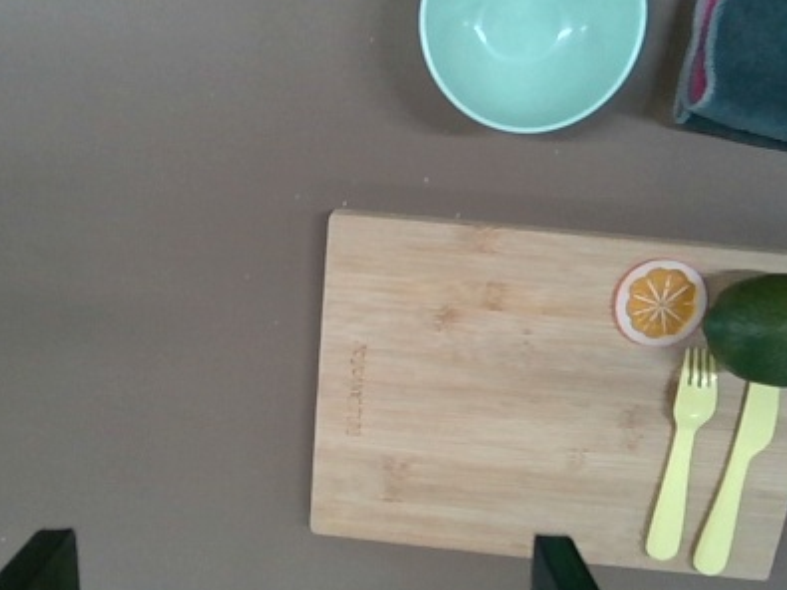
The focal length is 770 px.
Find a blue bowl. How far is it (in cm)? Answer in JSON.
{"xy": [532, 0], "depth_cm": 45.3}
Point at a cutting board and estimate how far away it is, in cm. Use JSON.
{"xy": [489, 413], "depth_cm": 52.7}
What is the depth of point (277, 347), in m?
0.539
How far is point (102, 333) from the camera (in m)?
0.547
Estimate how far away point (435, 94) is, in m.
0.483
